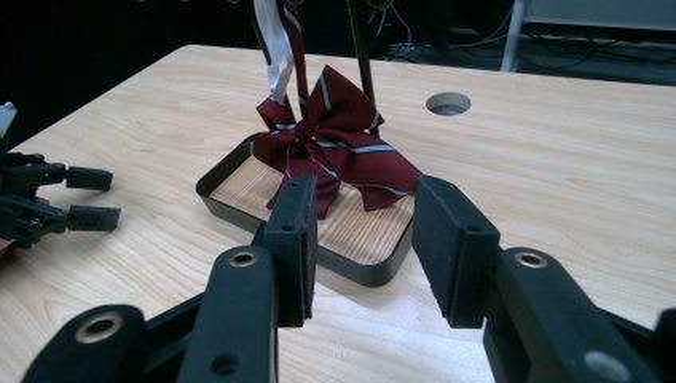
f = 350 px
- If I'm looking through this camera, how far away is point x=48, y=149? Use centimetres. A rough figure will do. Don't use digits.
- forty-eight centimetres
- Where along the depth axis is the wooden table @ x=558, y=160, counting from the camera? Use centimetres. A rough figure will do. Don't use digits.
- thirty-one centimetres
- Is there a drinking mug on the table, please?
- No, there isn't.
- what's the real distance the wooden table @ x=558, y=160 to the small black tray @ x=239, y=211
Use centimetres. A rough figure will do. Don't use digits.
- twenty-eight centimetres
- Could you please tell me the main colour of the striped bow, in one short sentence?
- The bow is mainly dark red.
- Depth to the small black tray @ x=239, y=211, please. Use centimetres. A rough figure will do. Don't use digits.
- twenty-nine centimetres
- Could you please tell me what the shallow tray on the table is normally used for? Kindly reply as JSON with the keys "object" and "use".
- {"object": "tray", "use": "holding or carrying small items"}
